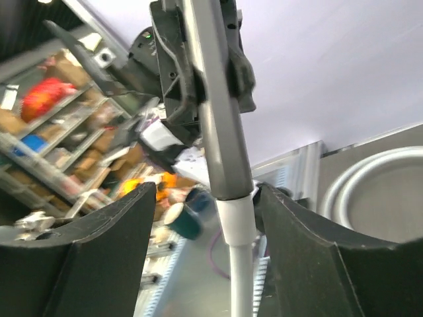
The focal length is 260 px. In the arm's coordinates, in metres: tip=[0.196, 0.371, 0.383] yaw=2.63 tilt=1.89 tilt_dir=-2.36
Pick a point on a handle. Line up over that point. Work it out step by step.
Handle: at (215, 99)
Where the gripper would land: (211, 193)
Gap right in the image ≈ 0.033 m
Gap up in the image ≈ 0.016 m
Image right, in the arm's axes = (cos(yaw), sin(yaw)) = (cos(2.63), sin(2.63)) = (-0.872, 0.490)
Image up, in the arm's axes = (-sin(yaw), cos(yaw)) = (-0.490, -0.872)
Move = gap right × image right + gap up × image up = 0.033 × (-0.872, 0.490) + 0.016 × (-0.490, -0.872) = (-0.037, 0.002) m
New position = tip + move = (0.196, 0.371) + (-0.037, 0.002) = (0.159, 0.373) m
Length of the move = √((-0.037)² + 0.002²) = 0.037 m
Lined up before the move (within 0.02 m)? 0.037 ≥ 0.02, so no
